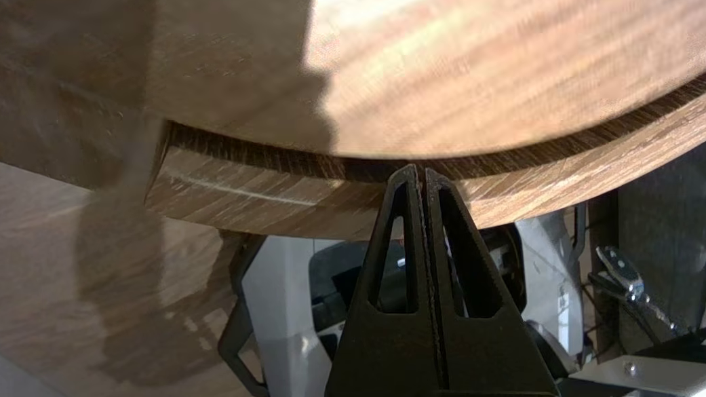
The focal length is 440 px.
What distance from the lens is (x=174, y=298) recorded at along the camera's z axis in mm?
809

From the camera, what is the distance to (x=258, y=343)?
0.60 m

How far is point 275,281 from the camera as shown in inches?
21.84

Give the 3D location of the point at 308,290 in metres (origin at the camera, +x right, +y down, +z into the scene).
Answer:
(-0.057, 0.119, 0.573)

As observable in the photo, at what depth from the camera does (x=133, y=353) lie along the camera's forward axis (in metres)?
0.84

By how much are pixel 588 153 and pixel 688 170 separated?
2.158 feet

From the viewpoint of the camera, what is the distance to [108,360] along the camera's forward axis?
837 millimetres

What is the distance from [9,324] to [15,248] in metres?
0.15

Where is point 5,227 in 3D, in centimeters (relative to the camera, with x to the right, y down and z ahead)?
(-51.3, 4.2, 68.3)

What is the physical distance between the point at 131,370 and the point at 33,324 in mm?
185

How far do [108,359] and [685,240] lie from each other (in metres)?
1.03

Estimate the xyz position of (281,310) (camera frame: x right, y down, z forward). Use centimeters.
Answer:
(-9.1, 14.5, 57.9)

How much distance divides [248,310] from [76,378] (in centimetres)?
49.1

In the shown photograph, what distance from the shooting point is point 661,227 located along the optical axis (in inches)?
29.06

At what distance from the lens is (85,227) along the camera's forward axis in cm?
71.6

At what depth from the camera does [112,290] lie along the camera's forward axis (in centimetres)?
77.8

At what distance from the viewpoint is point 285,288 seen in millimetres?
563

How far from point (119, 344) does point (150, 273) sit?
16.1cm
